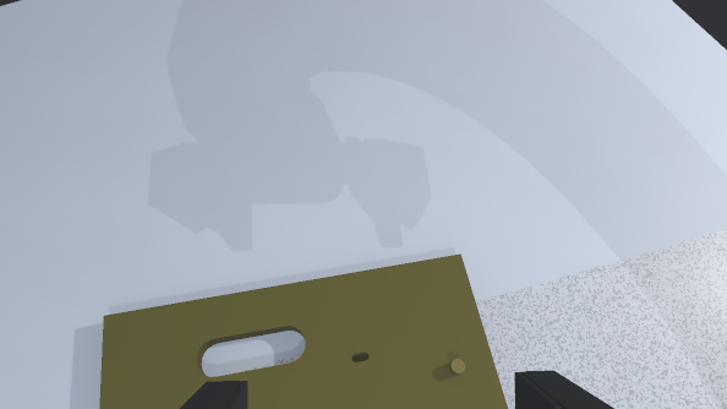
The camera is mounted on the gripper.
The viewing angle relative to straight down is 28°.
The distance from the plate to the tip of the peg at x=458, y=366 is 0.6 cm.
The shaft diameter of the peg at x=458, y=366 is 0.8 cm.
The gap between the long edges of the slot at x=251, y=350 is 2.1 cm.
